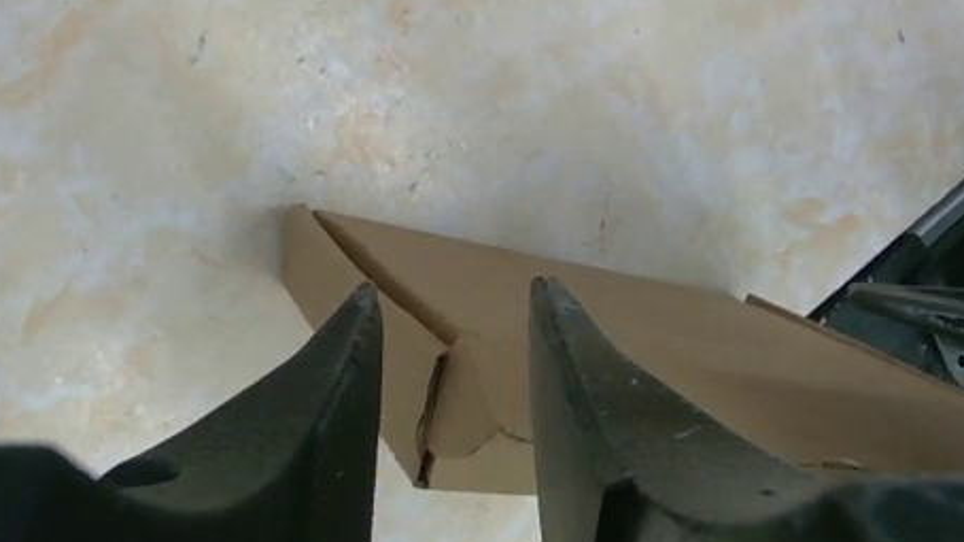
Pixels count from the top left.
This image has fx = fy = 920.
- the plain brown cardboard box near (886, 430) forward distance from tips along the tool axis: 2.9 centimetres
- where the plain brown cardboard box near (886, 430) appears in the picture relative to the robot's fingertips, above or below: below
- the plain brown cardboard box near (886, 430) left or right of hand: right
